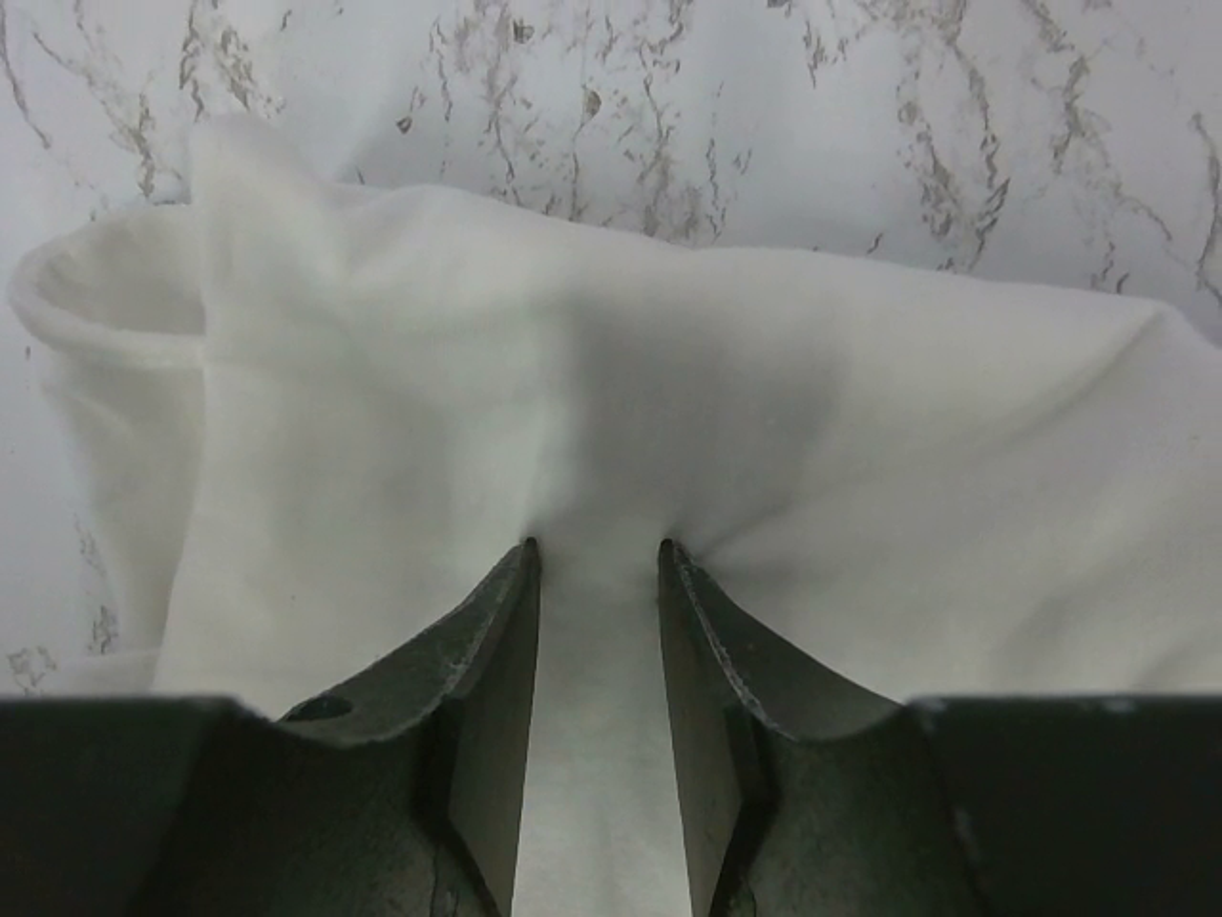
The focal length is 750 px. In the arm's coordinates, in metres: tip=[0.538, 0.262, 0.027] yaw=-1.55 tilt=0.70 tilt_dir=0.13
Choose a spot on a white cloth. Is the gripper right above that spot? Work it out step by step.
White cloth: pixel (948, 478)
Going straight down, the gripper lands at: (598, 563)
Error right in the picture ≈ 0.066 m
Error up in the picture ≈ 0.019 m
Picture right, in the arm's axes = (cos(yaw), sin(yaw)) = (cos(-1.55), sin(-1.55)) = (0.021, -1.000)
Picture up, in the arm's axes = (-sin(yaw), cos(yaw)) = (1.000, 0.021)
Move = error right * picture right + error up * picture up = 0.066 * (0.021, -1.000) + 0.019 * (1.000, 0.021) = (0.020, -0.066) m
Target = tip + move = (0.538, 0.262) + (0.020, -0.066) = (0.558, 0.196) m
Length of the move = sqrt(0.020^2 + (-0.066)^2) = 0.069 m
Lined up (within 0.02 m)? 0.069 >= 0.02, so no
